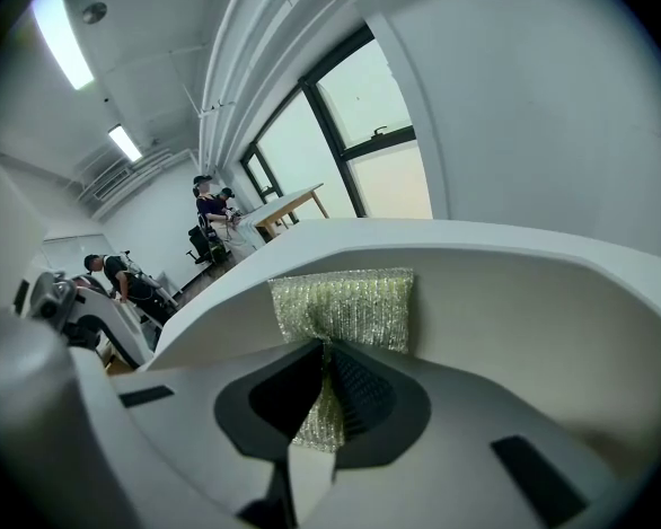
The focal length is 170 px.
Query: For the surface at [407, 118] and the thinly pinched scrubber at [344, 308], whose distance to the camera is larger?
Result: the surface at [407, 118]
Query: Which is the more distant of the surface at [276, 140] and the surface at [423, 153]?
Result: the surface at [276, 140]
Query: The thinly pinched scrubber at [344, 308] to the surface at [311, 311], how far in cm?
Result: 2.4 cm
Query: Which is nearer to the camera, would you say: the surface at [265, 185] or the surface at [311, 311]?
Result: the surface at [311, 311]
